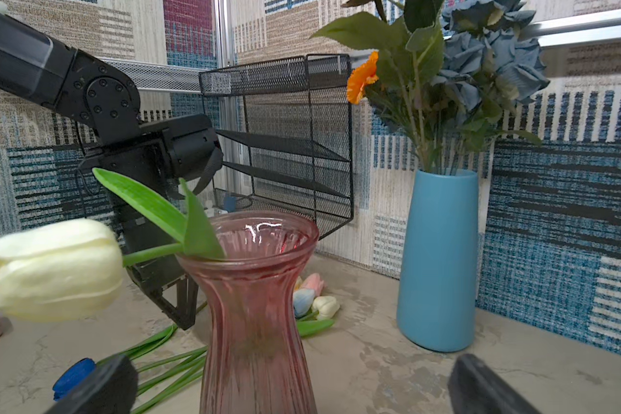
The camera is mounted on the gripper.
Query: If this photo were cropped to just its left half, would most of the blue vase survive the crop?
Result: No.
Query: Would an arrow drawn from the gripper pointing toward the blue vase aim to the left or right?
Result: Right.
